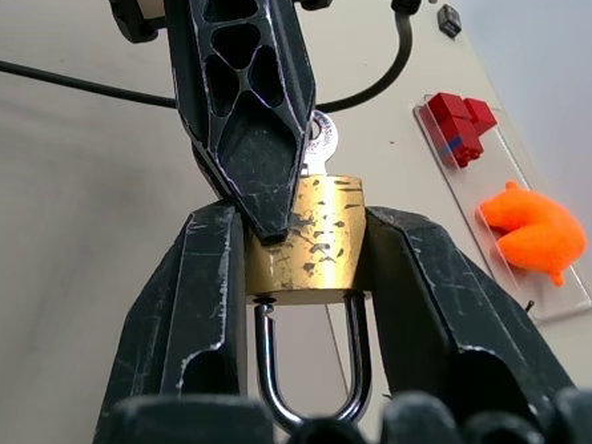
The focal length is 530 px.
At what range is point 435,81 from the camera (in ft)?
1.970

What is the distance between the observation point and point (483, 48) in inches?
27.91

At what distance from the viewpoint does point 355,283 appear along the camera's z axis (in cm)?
9.9

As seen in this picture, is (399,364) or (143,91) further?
(143,91)

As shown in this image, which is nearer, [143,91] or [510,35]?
[143,91]

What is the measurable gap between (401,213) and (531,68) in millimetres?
645

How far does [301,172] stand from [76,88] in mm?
239

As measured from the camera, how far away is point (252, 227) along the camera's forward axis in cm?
9.9

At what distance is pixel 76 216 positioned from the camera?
266mm

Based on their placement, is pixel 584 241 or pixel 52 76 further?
pixel 584 241

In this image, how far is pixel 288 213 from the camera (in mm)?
99

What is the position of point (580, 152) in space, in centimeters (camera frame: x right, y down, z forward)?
(31.8, -7.9, 59.8)

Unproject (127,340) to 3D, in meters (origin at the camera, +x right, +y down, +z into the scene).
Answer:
(-0.021, 0.015, 0.067)

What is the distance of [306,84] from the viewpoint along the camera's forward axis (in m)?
0.111

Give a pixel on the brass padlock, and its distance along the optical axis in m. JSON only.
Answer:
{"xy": [306, 237], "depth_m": 0.099}

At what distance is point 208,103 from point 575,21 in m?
0.663

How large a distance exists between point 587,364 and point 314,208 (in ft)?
1.571

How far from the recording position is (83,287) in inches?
9.92
